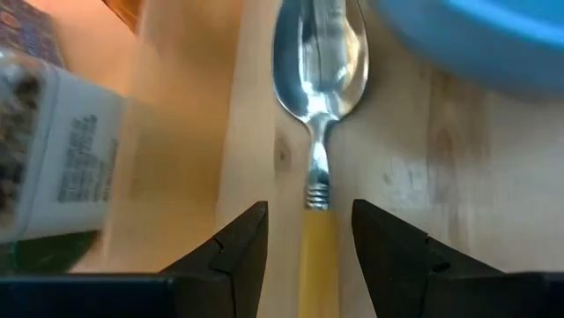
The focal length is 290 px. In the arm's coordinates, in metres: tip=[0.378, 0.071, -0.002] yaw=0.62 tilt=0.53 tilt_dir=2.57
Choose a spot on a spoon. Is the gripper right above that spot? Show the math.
Spoon: at (319, 105)
Where the gripper would land: (312, 211)
Offset right in the picture ≈ 0.004 m
Offset up in the picture ≈ 0.043 m
Picture right, in the arm's axes = (cos(yaw), sin(yaw)) = (cos(0.62), sin(0.62)) = (0.814, 0.581)
Picture up, in the arm's axes = (-sin(yaw), cos(yaw)) = (-0.581, 0.814)
Move = offset right * picture right + offset up * picture up = 0.004 * (0.814, 0.581) + 0.043 * (-0.581, 0.814) = (-0.022, 0.037) m
Goal = tip + move = (0.378, 0.071) + (-0.022, 0.037) = (0.356, 0.108) m
Length of the move = sqrt((-0.022)^2 + 0.037^2) = 0.043 m
Lined up (within 0.02 m)? 0.043 >= 0.02, so no
